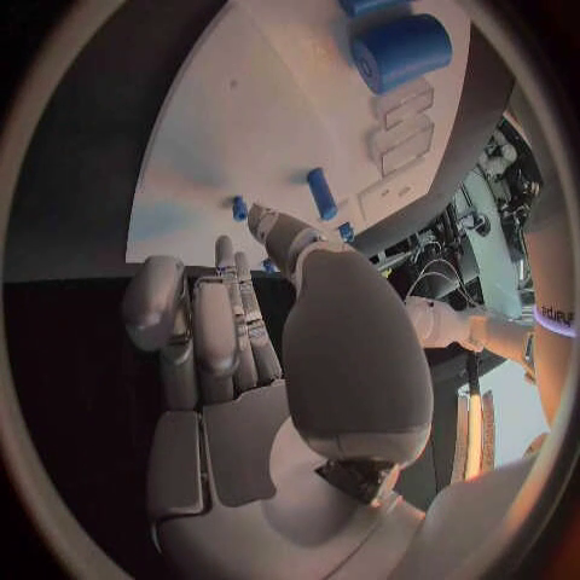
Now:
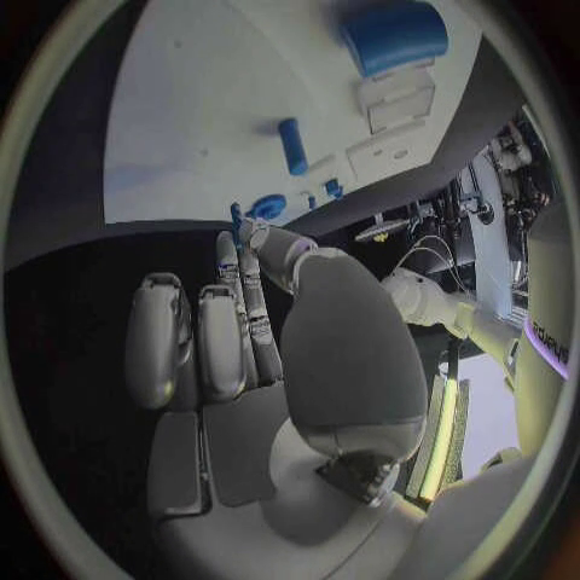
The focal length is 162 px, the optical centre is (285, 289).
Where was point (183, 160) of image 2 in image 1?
[215, 204]
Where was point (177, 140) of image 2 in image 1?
[212, 183]
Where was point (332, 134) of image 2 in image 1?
[348, 181]
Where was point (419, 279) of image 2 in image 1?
[430, 303]
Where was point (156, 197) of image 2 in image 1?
[182, 240]
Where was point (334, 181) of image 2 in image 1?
[346, 225]
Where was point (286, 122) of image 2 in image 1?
[314, 172]
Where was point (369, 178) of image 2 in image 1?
[376, 217]
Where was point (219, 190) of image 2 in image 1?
[243, 237]
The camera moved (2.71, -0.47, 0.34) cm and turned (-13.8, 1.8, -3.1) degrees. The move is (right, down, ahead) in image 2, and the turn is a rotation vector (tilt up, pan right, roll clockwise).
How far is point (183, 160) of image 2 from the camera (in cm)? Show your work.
Match in image 1: (215, 204)
Lens distortion: too large to triangulate
Depth ≈ 11.2 cm
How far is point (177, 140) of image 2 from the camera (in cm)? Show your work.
Match in image 1: (212, 183)
Lens distortion: too large to triangulate
Depth ≈ 9.1 cm
